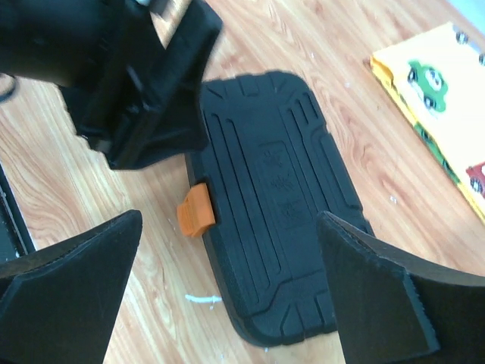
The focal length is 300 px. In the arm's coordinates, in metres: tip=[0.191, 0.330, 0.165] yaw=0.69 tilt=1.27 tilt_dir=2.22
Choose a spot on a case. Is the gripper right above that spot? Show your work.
Case: pixel (280, 205)
Going straight down, the gripper lands at: (213, 249)
Gap right in the picture ≈ 0.055 m
Gap up in the picture ≈ 0.038 m
Picture right, in the arm's axes = (cos(yaw), sin(yaw)) = (cos(0.69), sin(0.69)) = (0.771, 0.637)
Picture up, in the arm's axes = (-sin(yaw), cos(yaw)) = (-0.637, 0.771)
Move = gap right * picture right + gap up * picture up = 0.055 * (0.771, 0.637) + 0.038 * (-0.637, 0.771) = (0.018, 0.064) m
Target = tip + move = (0.191, 0.330) + (0.018, 0.064) = (0.209, 0.394) m
Distance to move = sqrt(0.018^2 + 0.064^2) = 0.066 m
Lined up (within 0.02 m)? 0.066 >= 0.02, so no
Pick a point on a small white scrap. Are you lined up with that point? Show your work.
Small white scrap: pixel (203, 299)
Going straight down, the gripper lands at: (213, 249)
Gap right in the picture ≈ -0.004 m
Gap up in the picture ≈ -0.036 m
Picture right, in the arm's axes = (cos(yaw), sin(yaw)) = (cos(0.69), sin(0.69)) = (0.771, 0.637)
Picture up, in the arm's axes = (-sin(yaw), cos(yaw)) = (-0.637, 0.771)
Move = gap right * picture right + gap up * picture up = -0.004 * (0.771, 0.637) + (-0.036) * (-0.637, 0.771) = (0.020, -0.030) m
Target = tip + move = (0.191, 0.330) + (0.020, -0.030) = (0.211, 0.300) m
Distance to move = sqrt(0.020^2 + (-0.030)^2) = 0.036 m
Lined up (within 0.02 m)? 0.036 >= 0.02, so no
